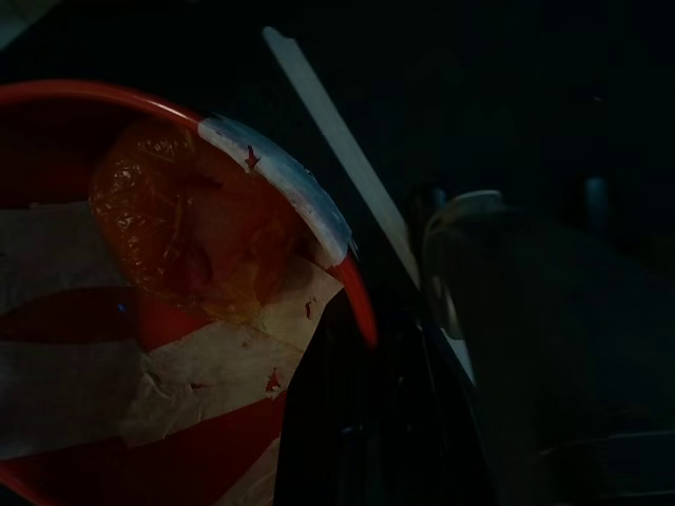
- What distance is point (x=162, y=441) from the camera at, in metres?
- 0.139 metres.
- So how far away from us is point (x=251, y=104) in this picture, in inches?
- 24.6 inches.
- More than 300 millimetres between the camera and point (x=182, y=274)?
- No.
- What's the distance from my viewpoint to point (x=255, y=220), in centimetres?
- 11.9 centimetres.
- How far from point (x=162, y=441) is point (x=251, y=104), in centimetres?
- 56.4 centimetres.
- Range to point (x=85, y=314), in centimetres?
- 13.4 centimetres.
